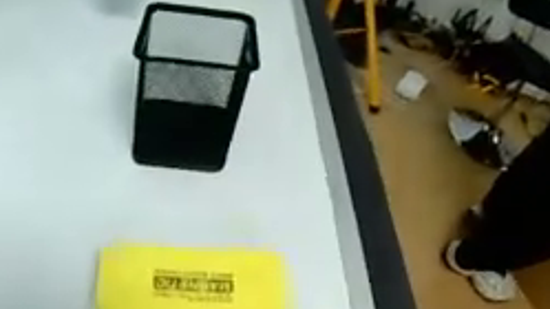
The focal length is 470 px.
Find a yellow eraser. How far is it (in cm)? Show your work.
Location: (157, 290)
Endpoints: (97, 289), (285, 296)
Span in the image = sqrt((285 - 97)^2 + (296 - 289)^2) = 188 px
Real span: about 10.8 cm
Distance = focal length * real span / span in the image = 470 * 10.8 / 188 = 27.0 cm
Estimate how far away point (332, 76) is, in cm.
47.3
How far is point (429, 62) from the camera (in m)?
2.287
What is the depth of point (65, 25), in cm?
40.1
